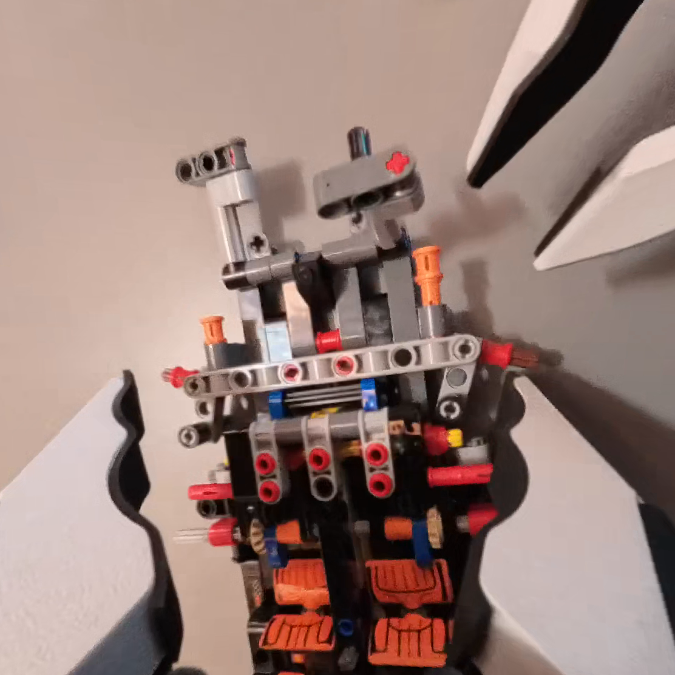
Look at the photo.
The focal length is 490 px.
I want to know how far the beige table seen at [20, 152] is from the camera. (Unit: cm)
19.7
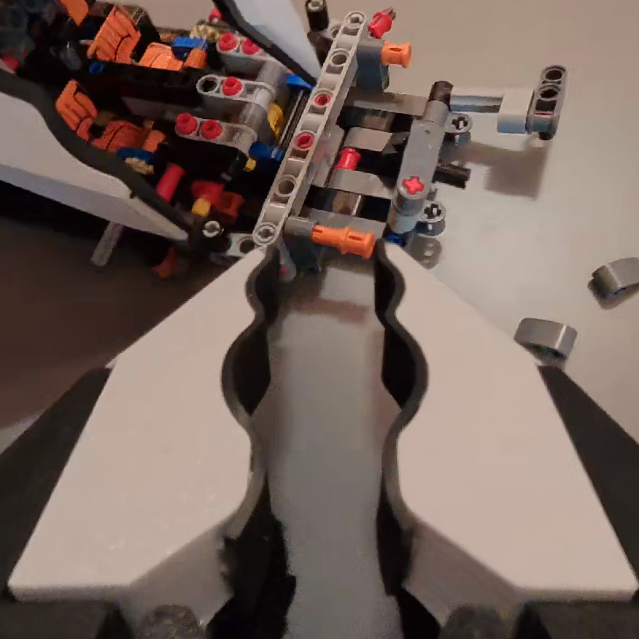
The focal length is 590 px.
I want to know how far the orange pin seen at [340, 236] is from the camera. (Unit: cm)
15.6
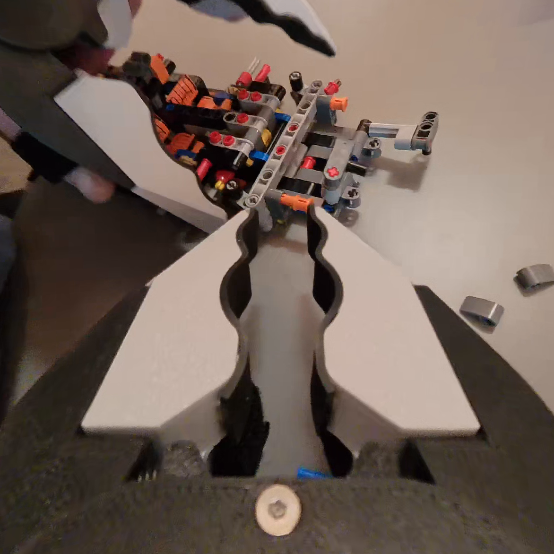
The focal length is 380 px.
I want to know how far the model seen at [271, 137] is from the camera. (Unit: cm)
20.0
